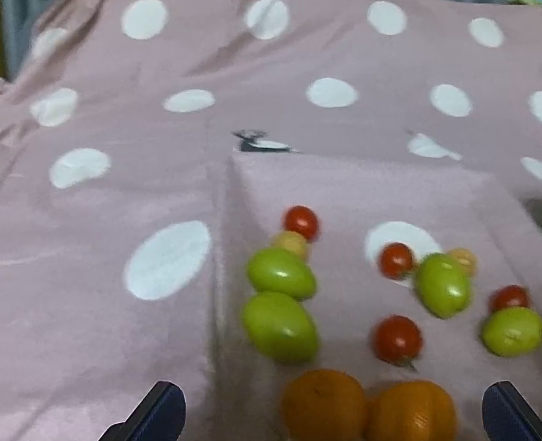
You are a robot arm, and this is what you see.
Out of the surface at (296, 95) and the surface at (137, 183), closest to the camera is the surface at (137, 183).
The surface at (477, 280) lies at roughly 0.261 m from the camera.
Of the surface at (135, 152) and the surface at (492, 116), the camera is farther from the surface at (492, 116).
Seen from the camera, the surface at (402, 250) lies at a depth of 0.258 m.
The distance separating the surface at (135, 152) and the surface at (296, 95) is roughly 0.244 m.
The surface at (66, 154) has a depth from the camera of 0.378 m.
